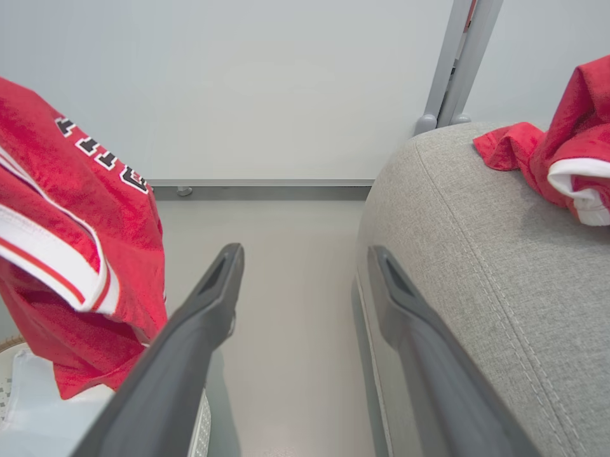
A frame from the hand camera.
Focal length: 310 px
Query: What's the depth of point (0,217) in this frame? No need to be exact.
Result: Point (0,217) sits about 15 cm away.
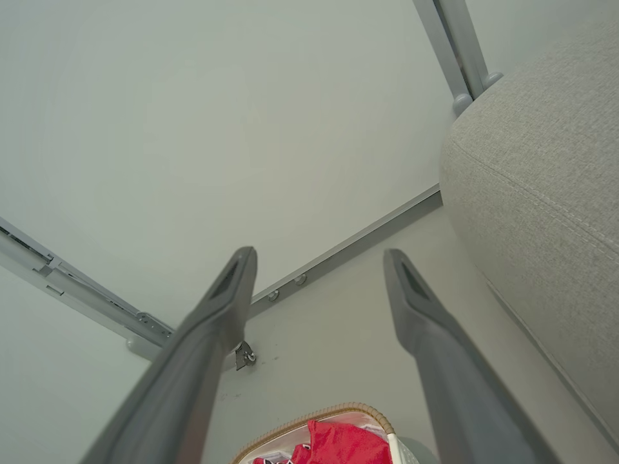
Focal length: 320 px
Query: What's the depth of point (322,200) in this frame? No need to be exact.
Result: Point (322,200) sits about 74 cm away.
